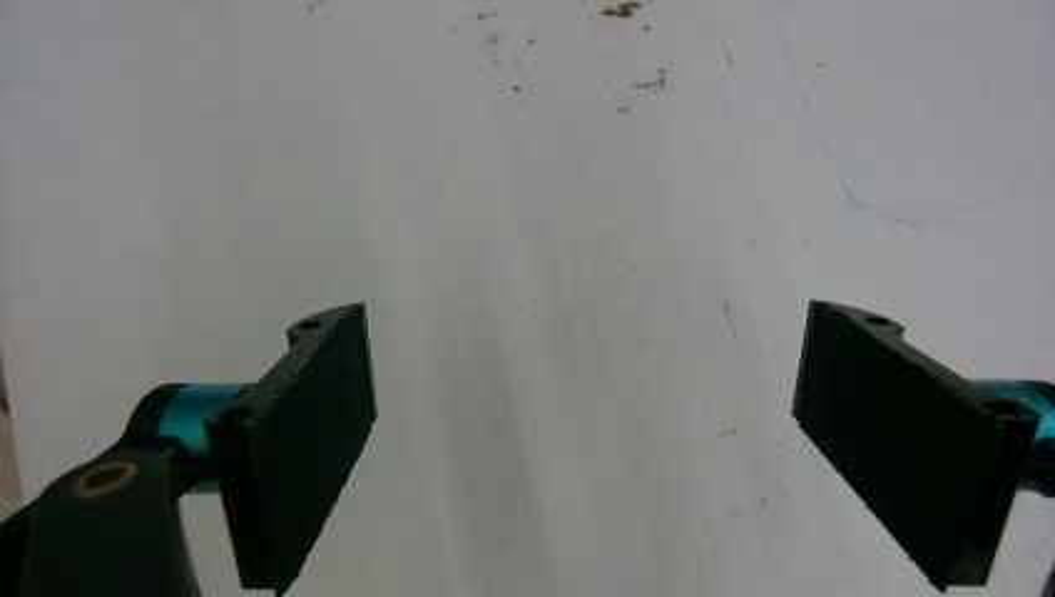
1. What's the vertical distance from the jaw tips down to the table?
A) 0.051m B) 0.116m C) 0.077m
C
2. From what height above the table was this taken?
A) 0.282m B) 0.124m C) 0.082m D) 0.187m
D
